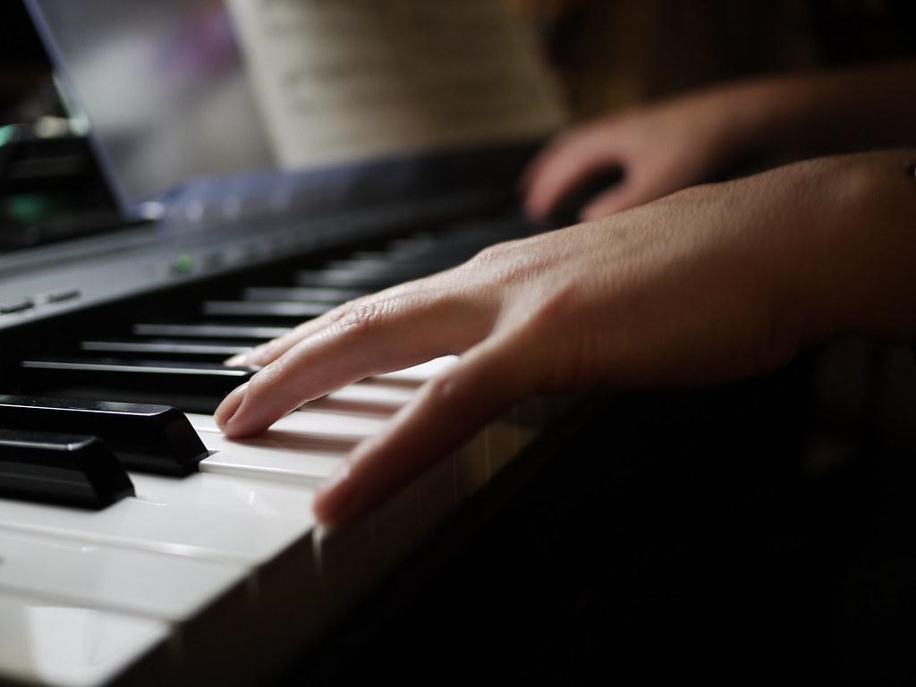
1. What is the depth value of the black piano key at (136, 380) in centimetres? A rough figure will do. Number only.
31
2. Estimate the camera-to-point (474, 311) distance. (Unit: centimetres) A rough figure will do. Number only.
29
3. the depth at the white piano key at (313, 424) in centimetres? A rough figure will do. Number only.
29
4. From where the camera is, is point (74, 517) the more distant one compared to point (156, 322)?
no
